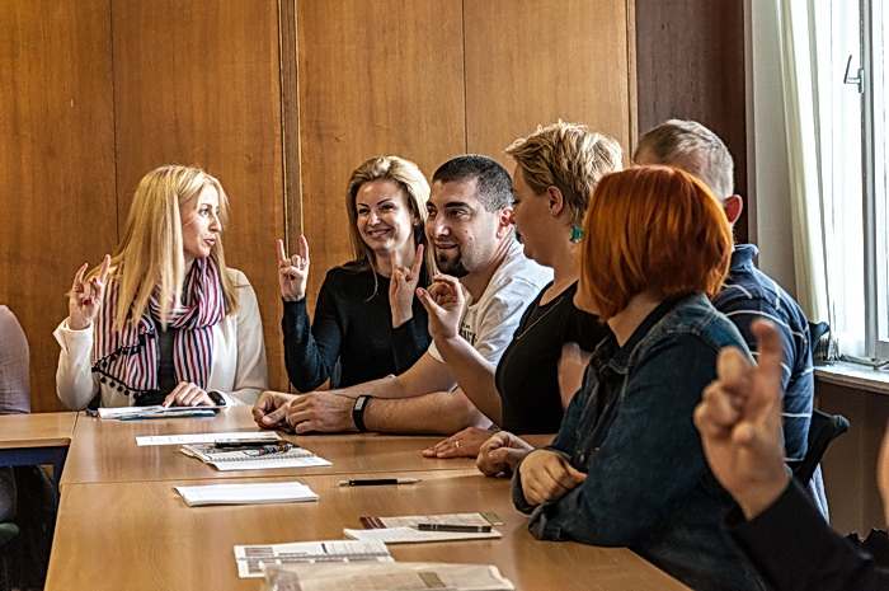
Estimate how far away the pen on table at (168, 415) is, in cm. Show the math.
Edges: (119, 416), (218, 413)
True size ≈ 30.6 cm
Apparent size = sqrt((218 - 119)^2 + (416 - 413)^2) = 99 px
Focal length ≈ 1170 px
Distance from the camera = focal length * true size / apparent size = 1170 * 30.6 / 99 = 361.6 cm
